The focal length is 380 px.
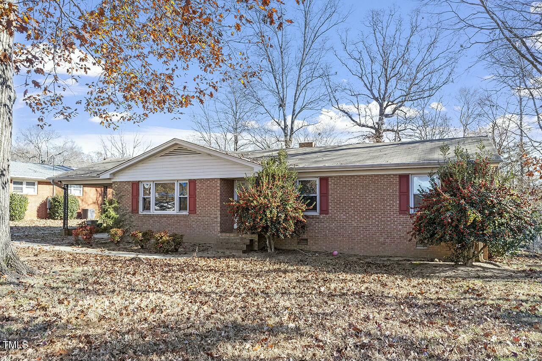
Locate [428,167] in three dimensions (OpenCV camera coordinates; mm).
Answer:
(4719, -380, 11305)

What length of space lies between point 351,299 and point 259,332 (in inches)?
90.8

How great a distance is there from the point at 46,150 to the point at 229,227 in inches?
2087

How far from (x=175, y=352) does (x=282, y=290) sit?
10.8 feet

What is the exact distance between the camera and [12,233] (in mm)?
17516

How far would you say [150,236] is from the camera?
13.1 meters

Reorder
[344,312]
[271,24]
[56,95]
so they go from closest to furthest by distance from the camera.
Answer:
1. [344,312]
2. [271,24]
3. [56,95]

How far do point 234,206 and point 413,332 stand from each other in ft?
25.4

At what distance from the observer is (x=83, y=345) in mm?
4453

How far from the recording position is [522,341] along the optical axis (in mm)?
4695

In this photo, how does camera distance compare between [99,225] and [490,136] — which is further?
[490,136]

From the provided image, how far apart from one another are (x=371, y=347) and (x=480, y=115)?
85.6ft

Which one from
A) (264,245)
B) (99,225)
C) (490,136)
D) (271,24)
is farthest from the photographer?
(490,136)

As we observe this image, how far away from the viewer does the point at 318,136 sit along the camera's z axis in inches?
1449

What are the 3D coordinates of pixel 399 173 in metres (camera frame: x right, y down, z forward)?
(4.00, -0.22, 11.73)

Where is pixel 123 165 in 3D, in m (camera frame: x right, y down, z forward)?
(-5.97, -0.60, 15.30)

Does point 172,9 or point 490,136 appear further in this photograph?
point 490,136

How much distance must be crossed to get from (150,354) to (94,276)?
470cm

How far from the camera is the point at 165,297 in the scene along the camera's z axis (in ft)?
21.8

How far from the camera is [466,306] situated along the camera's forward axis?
20.5 feet

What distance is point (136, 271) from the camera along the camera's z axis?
29.5 ft

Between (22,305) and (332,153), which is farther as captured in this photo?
(332,153)

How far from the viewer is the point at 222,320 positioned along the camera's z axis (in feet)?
17.8
